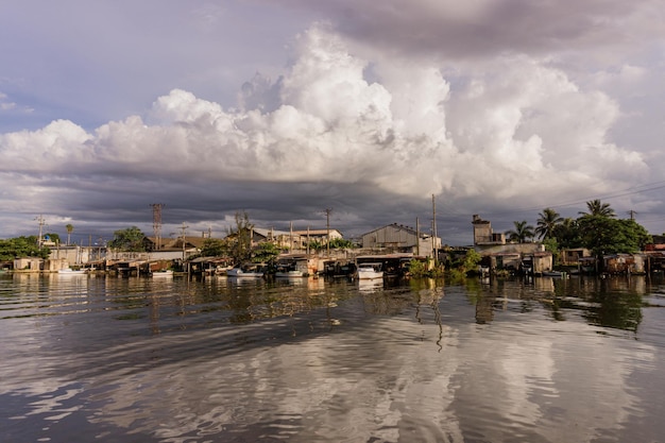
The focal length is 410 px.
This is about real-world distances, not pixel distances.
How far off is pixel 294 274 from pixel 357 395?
62.1 m

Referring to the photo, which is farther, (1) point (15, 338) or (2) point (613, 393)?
(1) point (15, 338)

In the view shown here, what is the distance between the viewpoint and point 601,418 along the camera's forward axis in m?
9.86

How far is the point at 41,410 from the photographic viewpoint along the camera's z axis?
34.8ft

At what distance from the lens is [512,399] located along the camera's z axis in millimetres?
10992

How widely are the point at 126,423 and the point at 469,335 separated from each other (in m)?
15.1

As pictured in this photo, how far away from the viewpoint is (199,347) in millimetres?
17312

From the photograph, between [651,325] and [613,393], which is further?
[651,325]

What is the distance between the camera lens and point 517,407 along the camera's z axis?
34.3 ft

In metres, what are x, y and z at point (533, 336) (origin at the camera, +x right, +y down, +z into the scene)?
(9.37, 5.34, 19.28)

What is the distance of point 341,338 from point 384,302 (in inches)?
608

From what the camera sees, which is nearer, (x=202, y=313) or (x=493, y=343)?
(x=493, y=343)

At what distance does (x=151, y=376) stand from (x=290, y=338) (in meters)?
7.06

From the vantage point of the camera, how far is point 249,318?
83.6 feet

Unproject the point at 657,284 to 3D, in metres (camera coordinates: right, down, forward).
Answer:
(40.96, 7.91, 52.28)

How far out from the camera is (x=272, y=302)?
3444 centimetres

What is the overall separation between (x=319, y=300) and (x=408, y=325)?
14.3 metres

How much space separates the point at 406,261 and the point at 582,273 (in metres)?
30.3

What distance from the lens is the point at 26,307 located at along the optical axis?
106 ft

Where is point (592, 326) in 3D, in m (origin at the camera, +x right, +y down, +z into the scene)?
(13.63, 5.52, 21.73)

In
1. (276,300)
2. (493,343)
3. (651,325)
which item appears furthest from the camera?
(276,300)

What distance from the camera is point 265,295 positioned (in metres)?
40.2

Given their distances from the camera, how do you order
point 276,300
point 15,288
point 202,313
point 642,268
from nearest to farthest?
point 202,313 < point 276,300 < point 15,288 < point 642,268
